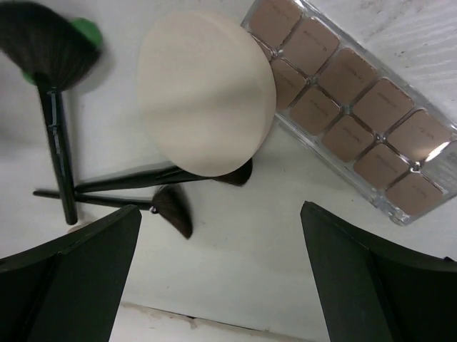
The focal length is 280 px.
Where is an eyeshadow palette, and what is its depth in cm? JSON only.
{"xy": [348, 107], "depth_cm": 13.2}
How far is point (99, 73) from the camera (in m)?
0.194
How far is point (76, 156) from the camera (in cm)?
24.2
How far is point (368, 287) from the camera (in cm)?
7.8
